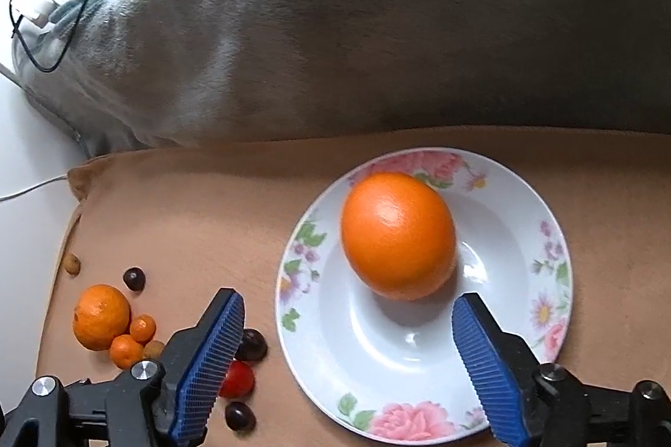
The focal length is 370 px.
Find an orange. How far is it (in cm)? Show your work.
Location: (397, 232)
Opposite edges: (398, 173), (398, 299)
Size in the image = 299 - 173 = 126 px
True size ≈ 6.8 cm
Distance = focal length × true size / size in the image = 370 × 6.8 / 126 = 20.0 cm
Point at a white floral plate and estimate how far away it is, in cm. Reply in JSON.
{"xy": [380, 366], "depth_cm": 21.0}
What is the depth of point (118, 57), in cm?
23.1
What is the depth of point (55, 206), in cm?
41.6
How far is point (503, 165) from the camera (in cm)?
22.6
